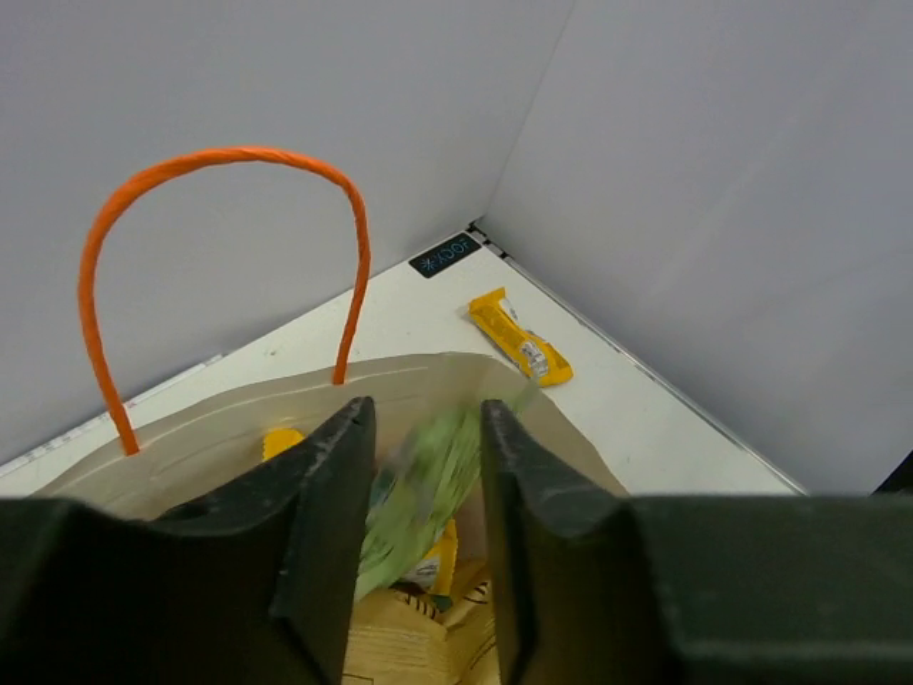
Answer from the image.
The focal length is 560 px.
The small yellow packet at <539, 363> — left of the gripper or not?
No.
Tell me the distance from the camera to the small yellow packet at <539, 363>. In cm, please.
About 58.6 centimetres.
